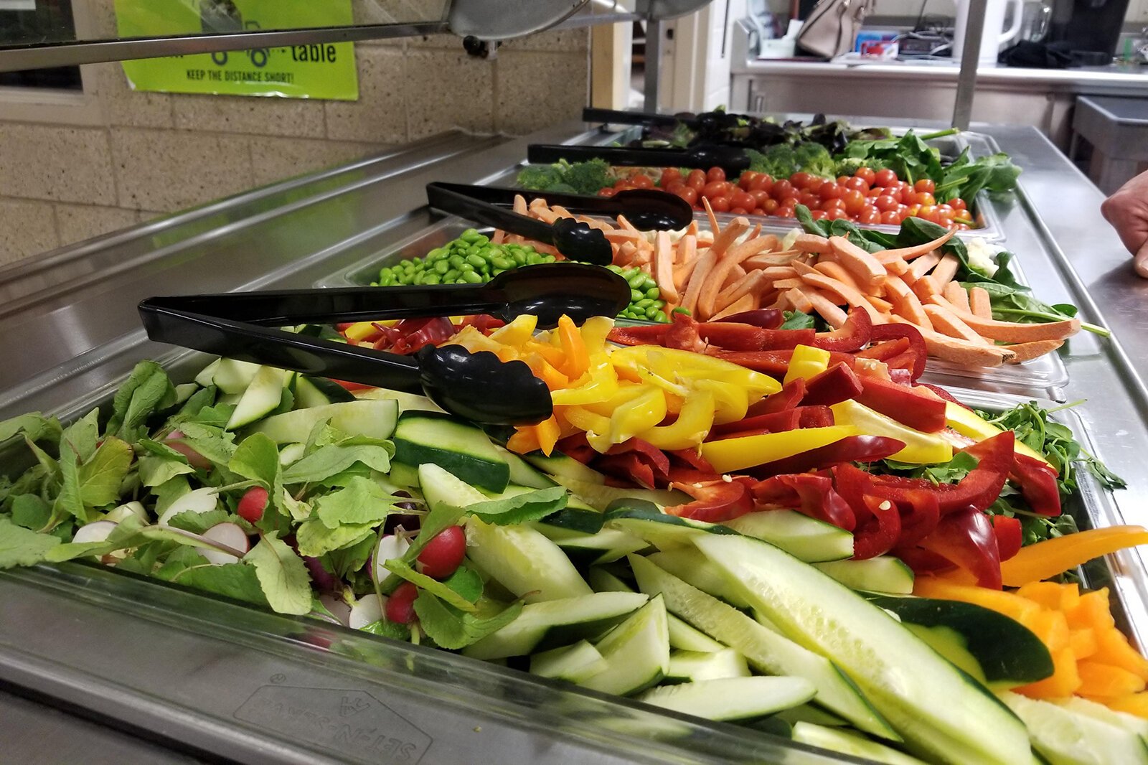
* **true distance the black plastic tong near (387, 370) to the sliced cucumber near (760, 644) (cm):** 20
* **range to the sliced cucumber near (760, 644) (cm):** 40
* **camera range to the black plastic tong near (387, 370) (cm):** 49
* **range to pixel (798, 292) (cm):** 72
